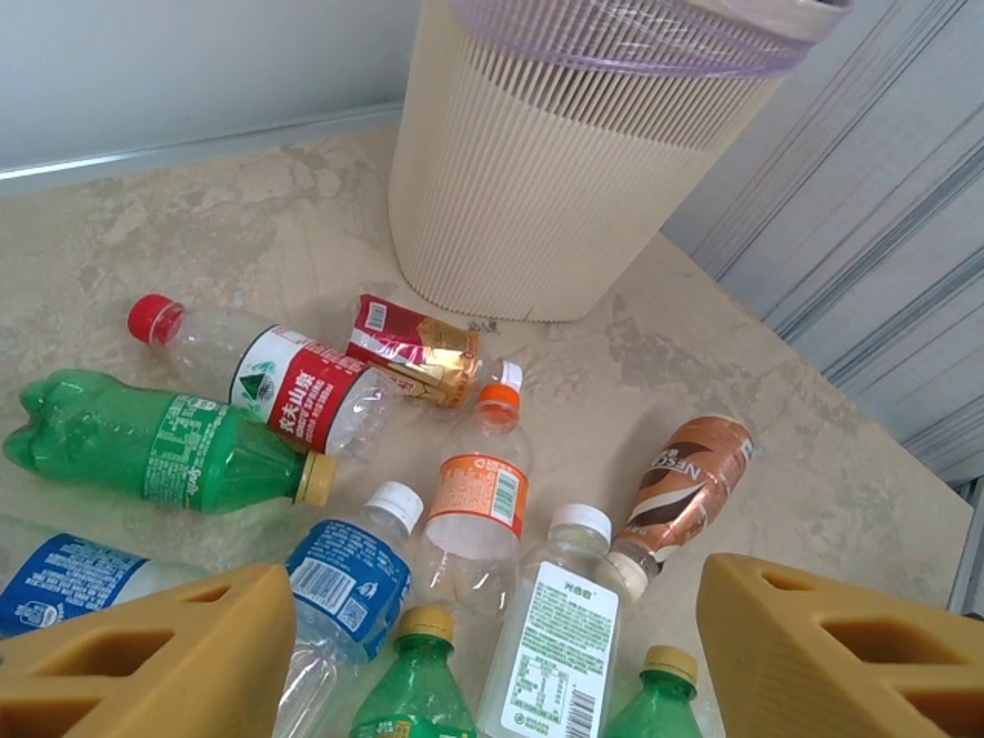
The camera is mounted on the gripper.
Would the blue label at [343, 569] make it through a 6 in-wide passage? Reply YES or NO. -> YES.
Give me the width of the green bottle at [148, 445], please. Give it in inches. -> 2.2
How long is the green bottle at [148, 445], as best you can tell? Give it in inches. -> 6.1
Which would the camera see as farther away: the orange label at [483, 485] or the blue label at [343, 569]? -> orange label
Quick one: depth of the white label at [555, 695]? Give it in inches. -> 12.2
